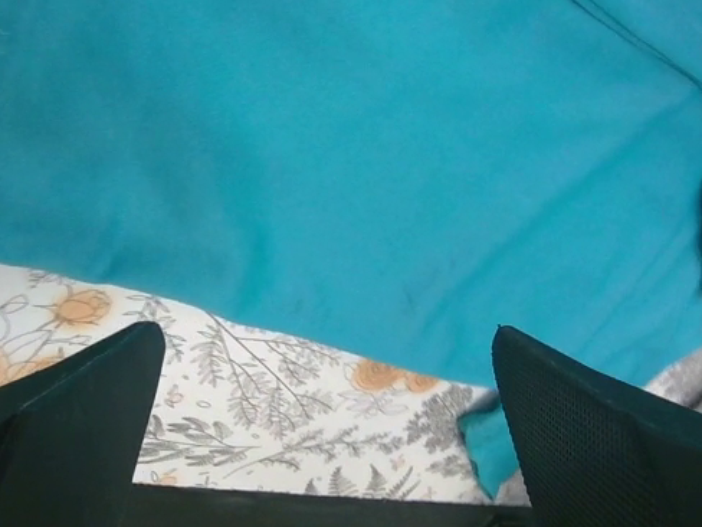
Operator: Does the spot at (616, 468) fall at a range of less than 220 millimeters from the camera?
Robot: Yes
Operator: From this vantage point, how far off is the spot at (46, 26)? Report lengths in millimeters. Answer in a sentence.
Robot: From the lens, the spot at (46, 26) is about 158 millimeters away.
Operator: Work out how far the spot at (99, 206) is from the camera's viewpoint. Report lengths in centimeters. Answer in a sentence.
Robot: The spot at (99, 206) appears at a camera distance of 19.5 centimeters.
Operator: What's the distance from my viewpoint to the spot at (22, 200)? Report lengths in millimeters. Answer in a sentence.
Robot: The distance between the lens and the spot at (22, 200) is 181 millimeters.
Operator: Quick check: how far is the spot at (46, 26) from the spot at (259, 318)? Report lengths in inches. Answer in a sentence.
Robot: The estimated distance from the spot at (259, 318) to the spot at (46, 26) is 5.7 inches.
